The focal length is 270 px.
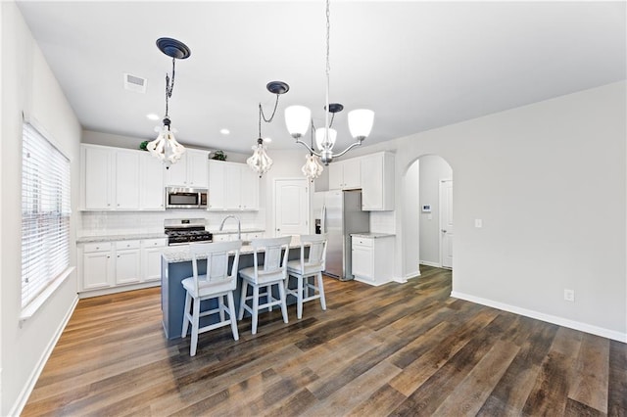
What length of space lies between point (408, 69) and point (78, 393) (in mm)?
3724

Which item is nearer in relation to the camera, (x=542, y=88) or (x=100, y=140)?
(x=542, y=88)

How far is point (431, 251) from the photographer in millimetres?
6238

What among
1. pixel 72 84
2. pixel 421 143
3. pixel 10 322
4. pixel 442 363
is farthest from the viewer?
pixel 421 143

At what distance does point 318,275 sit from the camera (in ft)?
11.5

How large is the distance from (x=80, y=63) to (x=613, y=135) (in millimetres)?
5225

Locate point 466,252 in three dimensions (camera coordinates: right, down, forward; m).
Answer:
(2.26, 0.64, 3.98)

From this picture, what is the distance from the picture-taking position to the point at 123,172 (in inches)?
176

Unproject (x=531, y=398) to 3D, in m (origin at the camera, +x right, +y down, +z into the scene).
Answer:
(1.55, 1.35, 1.92)

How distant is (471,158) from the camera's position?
12.7ft

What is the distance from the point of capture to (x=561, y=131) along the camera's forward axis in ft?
10.2

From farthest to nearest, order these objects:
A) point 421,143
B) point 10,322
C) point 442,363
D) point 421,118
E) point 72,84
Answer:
point 421,143 > point 421,118 > point 72,84 > point 442,363 > point 10,322

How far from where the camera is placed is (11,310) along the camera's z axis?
67.5 inches

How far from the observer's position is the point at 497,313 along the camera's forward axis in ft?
11.3

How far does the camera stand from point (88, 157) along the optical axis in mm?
4172

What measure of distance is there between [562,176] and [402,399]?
3082 millimetres

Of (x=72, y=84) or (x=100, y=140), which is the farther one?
(x=100, y=140)

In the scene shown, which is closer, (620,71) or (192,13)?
(192,13)

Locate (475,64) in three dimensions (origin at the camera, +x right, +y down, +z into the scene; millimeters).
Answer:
(1443, -1286, 2404)

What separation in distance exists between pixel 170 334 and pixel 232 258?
3.17ft

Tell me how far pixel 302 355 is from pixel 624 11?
11.4ft

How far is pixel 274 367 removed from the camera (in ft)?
7.50

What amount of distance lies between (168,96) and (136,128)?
1.93 metres
